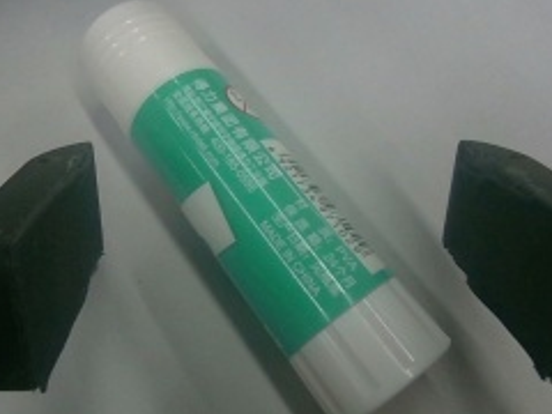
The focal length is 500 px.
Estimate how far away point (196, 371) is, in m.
0.10
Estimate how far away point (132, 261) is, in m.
0.11
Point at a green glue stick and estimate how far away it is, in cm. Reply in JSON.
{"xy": [359, 339], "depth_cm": 7.9}
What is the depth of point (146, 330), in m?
0.10
